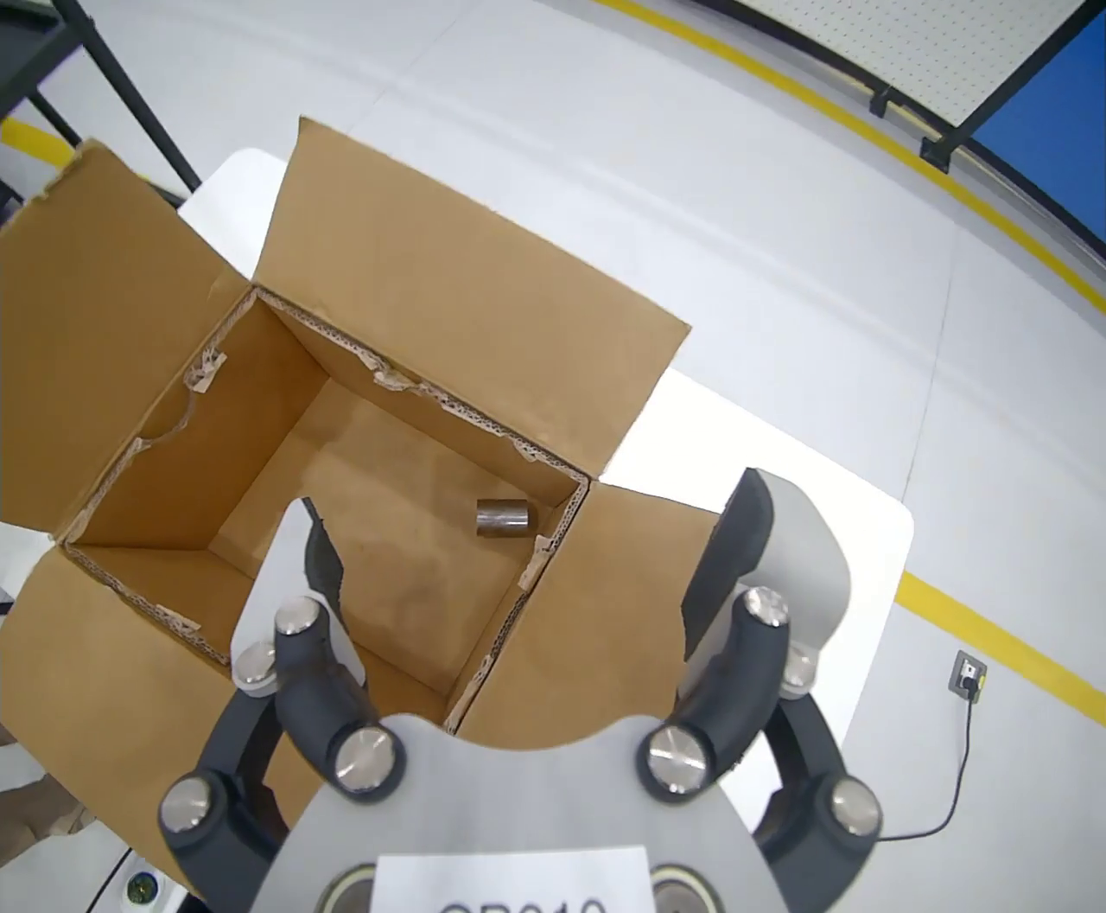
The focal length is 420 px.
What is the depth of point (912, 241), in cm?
144.1
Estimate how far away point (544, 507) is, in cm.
43.1
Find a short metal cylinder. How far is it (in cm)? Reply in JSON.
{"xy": [501, 518], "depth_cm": 40.3}
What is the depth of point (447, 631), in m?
0.409
